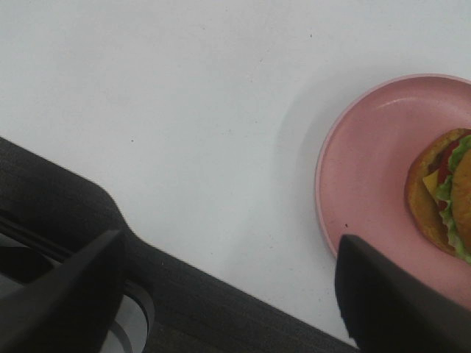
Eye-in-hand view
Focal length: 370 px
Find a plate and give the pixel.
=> 375,169
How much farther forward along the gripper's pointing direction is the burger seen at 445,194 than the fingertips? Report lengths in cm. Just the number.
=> 14.4
